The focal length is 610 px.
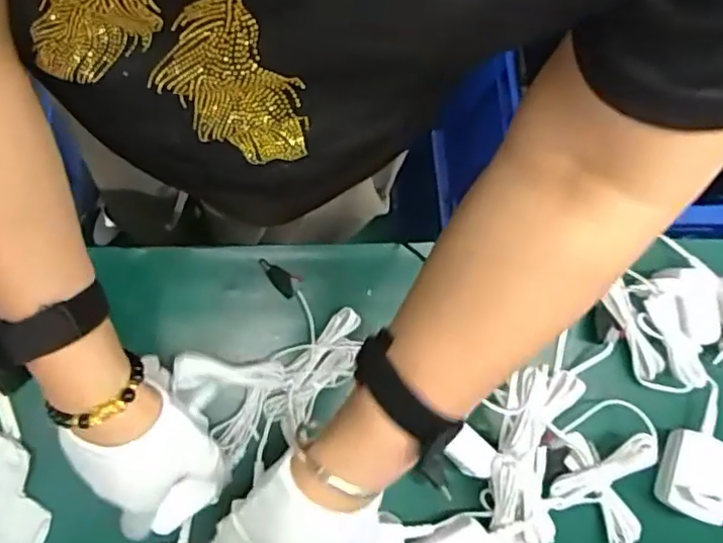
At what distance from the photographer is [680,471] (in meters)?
0.553

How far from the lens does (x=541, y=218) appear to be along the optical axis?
31.5cm

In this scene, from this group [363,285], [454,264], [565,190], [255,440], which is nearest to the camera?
[565,190]

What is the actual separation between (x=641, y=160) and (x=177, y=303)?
13.65 inches

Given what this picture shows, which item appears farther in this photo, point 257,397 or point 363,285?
point 363,285

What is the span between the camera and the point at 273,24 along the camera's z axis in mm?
208

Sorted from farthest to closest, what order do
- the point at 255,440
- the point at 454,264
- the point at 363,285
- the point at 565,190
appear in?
the point at 363,285, the point at 255,440, the point at 454,264, the point at 565,190

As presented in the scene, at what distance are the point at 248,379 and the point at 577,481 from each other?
26.0 cm

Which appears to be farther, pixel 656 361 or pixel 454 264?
pixel 656 361

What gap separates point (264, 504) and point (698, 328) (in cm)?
37.6

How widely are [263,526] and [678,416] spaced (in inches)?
14.18

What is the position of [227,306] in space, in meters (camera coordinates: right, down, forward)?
(-0.114, 0.029, 0.505)

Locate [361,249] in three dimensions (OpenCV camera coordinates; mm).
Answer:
(-5, -21, 547)

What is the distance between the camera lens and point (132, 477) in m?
0.348

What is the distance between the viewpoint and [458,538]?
19.68 inches

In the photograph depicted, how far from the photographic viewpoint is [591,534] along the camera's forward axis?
55.9 cm

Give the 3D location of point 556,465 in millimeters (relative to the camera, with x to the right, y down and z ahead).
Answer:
(138, 142, 532)

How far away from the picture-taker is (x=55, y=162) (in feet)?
1.015

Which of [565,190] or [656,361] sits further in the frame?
[656,361]

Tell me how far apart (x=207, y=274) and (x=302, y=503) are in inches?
8.34

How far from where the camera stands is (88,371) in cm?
32.5

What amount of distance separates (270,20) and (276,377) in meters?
0.316

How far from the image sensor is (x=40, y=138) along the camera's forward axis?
11.81 inches
